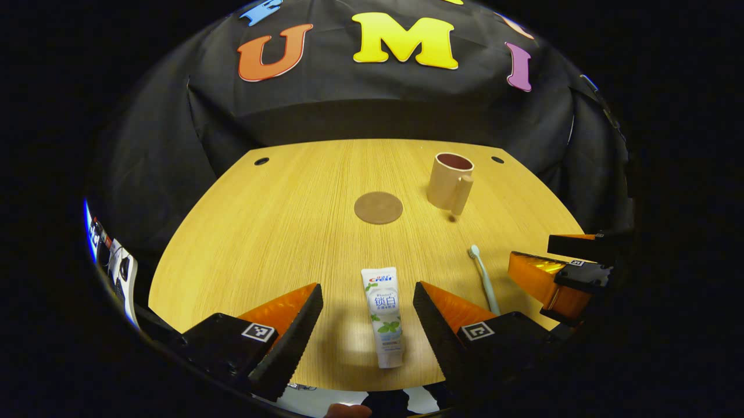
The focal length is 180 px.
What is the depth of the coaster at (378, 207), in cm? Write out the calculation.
True span ≈ 8.4 cm
Edges: (354, 207), (403, 207)
Apparent span = 403 − 354 = 49 px
Depth = focal length × true span / apparent span = 180 × 8.4 / 49 = 30.9 cm
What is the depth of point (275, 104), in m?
0.47
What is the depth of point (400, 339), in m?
0.14
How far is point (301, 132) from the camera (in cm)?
55.8
